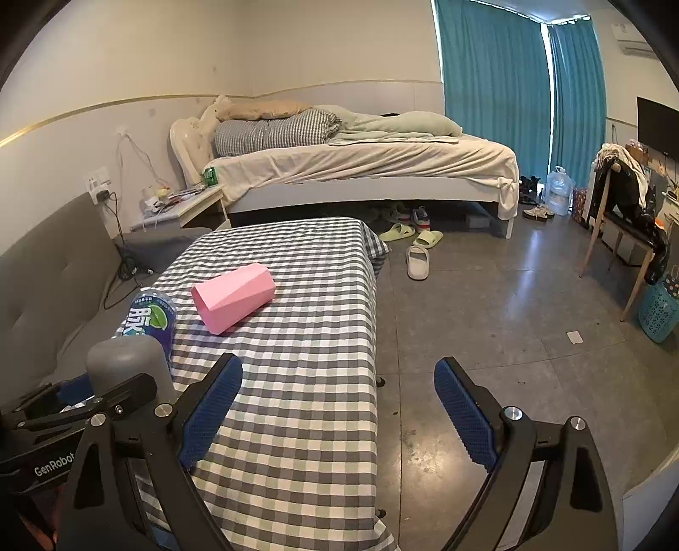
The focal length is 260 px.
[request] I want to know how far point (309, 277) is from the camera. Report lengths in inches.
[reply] 15 in
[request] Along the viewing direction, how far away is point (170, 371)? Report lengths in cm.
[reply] 24 cm
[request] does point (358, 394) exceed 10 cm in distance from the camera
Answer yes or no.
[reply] yes
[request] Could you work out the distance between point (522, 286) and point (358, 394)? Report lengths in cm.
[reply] 121 cm
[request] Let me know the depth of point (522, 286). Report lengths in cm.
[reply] 105 cm
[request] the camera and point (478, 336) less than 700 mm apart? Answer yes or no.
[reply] no
